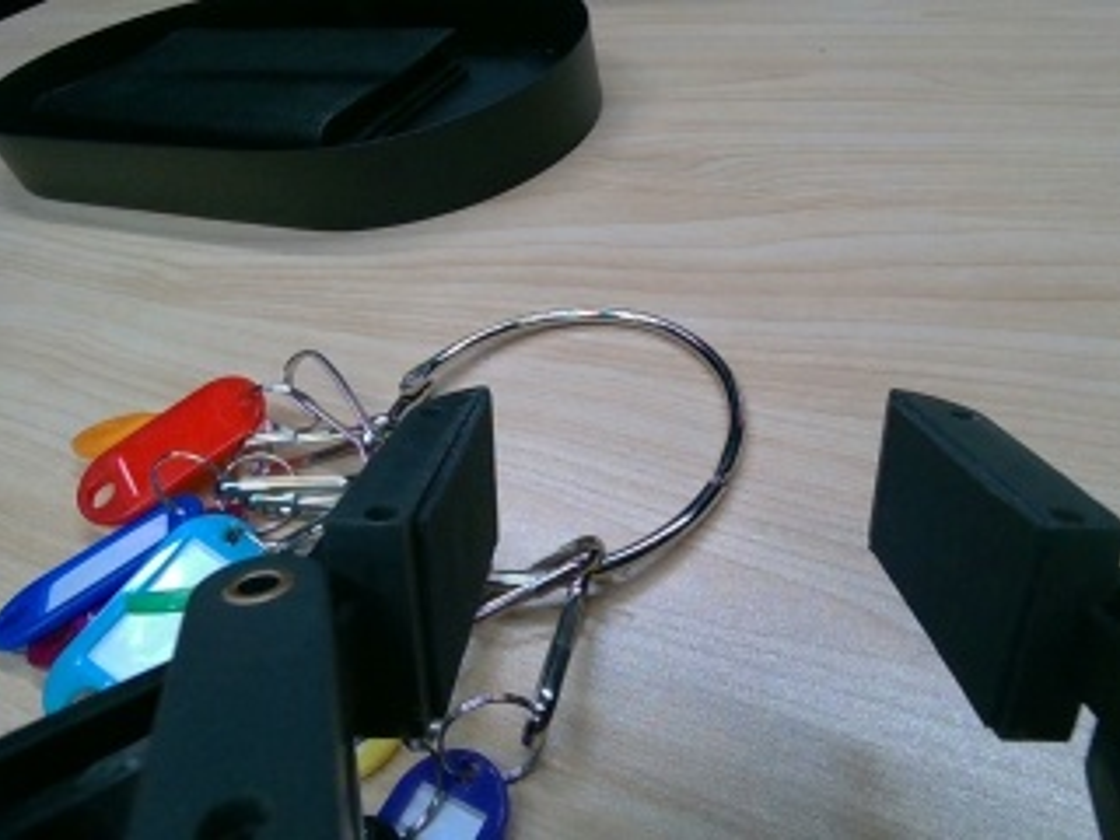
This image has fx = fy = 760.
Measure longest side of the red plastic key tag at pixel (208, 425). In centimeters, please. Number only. 4.8
